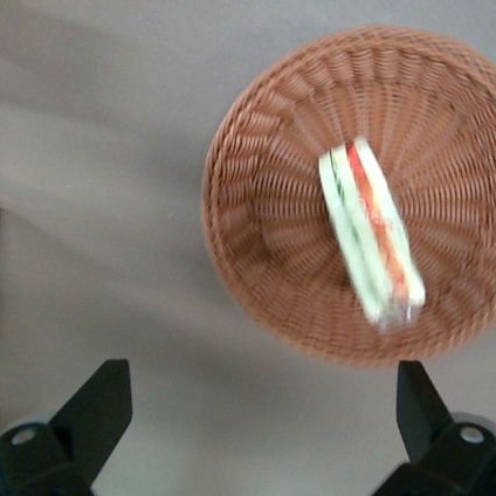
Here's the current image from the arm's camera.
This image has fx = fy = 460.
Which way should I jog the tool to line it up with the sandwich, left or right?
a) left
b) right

b

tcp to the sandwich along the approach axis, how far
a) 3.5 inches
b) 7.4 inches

b

